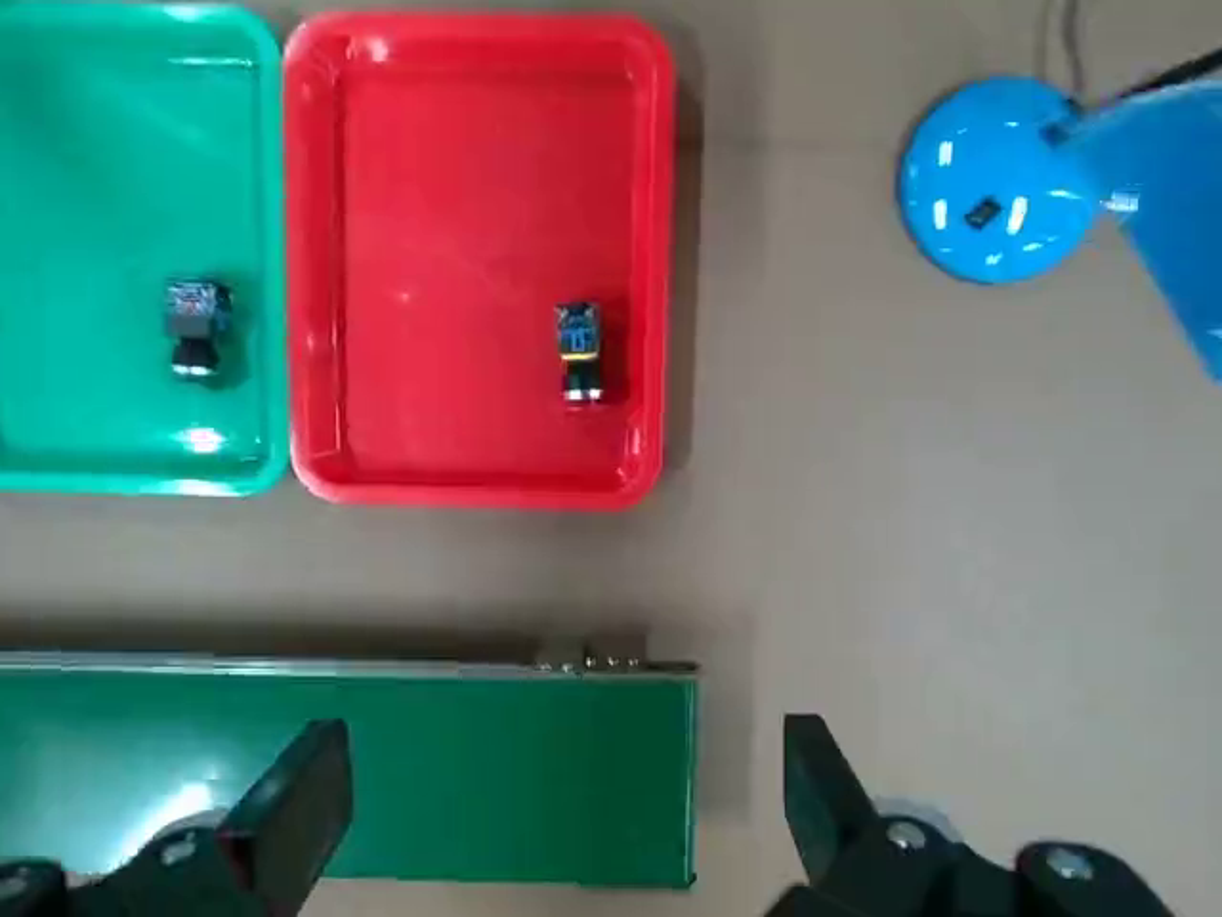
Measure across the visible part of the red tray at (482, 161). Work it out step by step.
True size ≈ 26.1 cm
Opposite edges: (291, 258), (669, 262)
Size in pixels = √((669 - 291)² + (262 - 258)²) = 378 px
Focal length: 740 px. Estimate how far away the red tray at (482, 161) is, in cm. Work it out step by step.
Distance = focal length · true size / size in pixels = 740 · 26.1 / 378 = 51.1 cm
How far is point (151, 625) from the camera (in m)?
0.569
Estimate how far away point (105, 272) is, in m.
0.539
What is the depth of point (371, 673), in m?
0.500
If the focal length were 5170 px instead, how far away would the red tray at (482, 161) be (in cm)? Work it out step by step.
Distance = focal length · true size / size in pixels = 5170 · 26.1 / 378 = 357.0 cm
